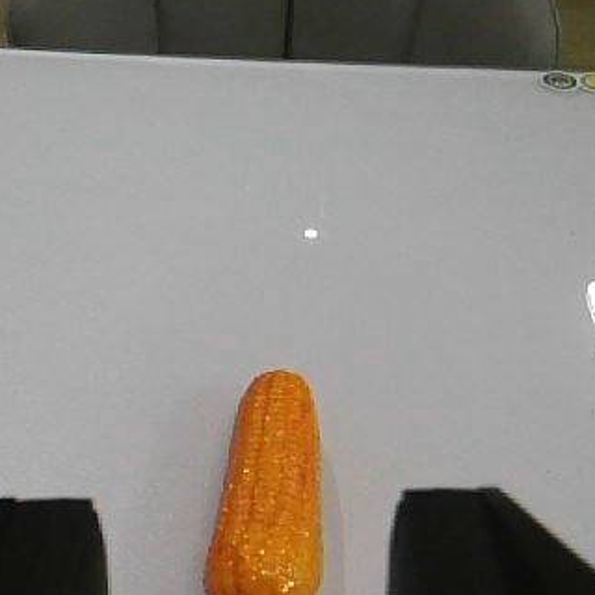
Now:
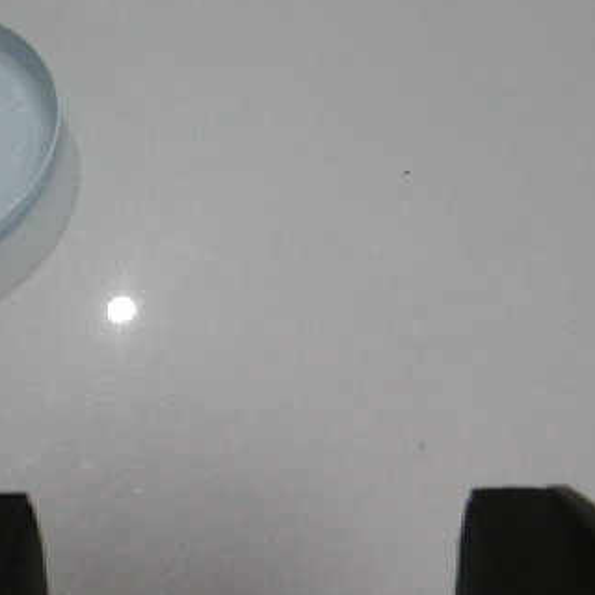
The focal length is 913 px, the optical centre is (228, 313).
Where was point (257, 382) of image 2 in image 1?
out of view
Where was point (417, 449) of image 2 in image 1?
out of view
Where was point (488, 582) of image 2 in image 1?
on the gripper
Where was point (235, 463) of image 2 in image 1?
out of view
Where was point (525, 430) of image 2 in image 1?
out of view
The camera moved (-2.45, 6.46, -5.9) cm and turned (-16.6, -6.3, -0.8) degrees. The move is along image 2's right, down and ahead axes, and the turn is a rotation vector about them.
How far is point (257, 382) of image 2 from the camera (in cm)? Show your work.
Match in image 1: out of view, so can't triangulate
Depth by eye ≈ 40.7 cm
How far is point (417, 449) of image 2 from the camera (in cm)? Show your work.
Match in image 1: out of view, so can't triangulate
Depth by eye ≈ 38.7 cm
